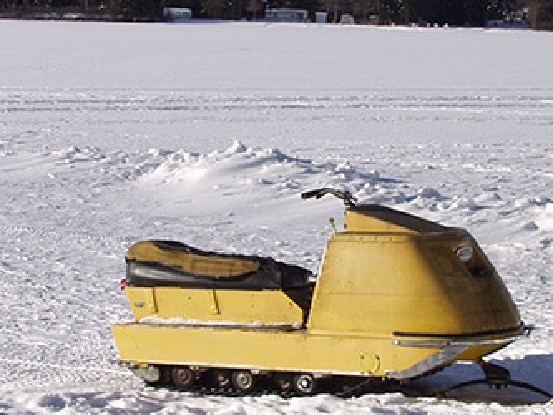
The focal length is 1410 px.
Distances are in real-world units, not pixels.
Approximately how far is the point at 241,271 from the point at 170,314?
422 mm

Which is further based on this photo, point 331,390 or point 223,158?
point 223,158

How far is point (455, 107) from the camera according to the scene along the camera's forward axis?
2480 centimetres

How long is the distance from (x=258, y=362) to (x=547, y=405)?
1.29m

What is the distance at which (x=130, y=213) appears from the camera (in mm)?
12507

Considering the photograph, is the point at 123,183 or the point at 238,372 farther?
the point at 123,183

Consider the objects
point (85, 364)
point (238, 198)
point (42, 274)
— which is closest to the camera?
point (85, 364)

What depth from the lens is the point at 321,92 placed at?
2727 cm

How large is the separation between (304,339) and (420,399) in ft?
1.94

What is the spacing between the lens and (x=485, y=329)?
595 centimetres

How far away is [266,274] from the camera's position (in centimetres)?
637

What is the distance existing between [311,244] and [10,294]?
2851 mm

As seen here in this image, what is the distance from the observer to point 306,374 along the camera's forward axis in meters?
6.27

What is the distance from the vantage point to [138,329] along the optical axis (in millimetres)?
6547

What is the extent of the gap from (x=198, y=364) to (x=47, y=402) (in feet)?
2.29

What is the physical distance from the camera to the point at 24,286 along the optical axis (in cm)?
919

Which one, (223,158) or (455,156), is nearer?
(223,158)

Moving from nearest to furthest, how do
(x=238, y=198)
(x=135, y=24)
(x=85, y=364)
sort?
(x=85, y=364), (x=238, y=198), (x=135, y=24)

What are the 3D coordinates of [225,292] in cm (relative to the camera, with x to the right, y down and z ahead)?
(-23, 39, 640)

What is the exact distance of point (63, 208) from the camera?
41.2 ft

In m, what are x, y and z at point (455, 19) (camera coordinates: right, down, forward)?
(9.75, -10.25, 76.36)

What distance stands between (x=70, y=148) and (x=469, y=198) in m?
4.98

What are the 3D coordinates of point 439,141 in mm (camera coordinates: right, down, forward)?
(2213, -892, 19096)
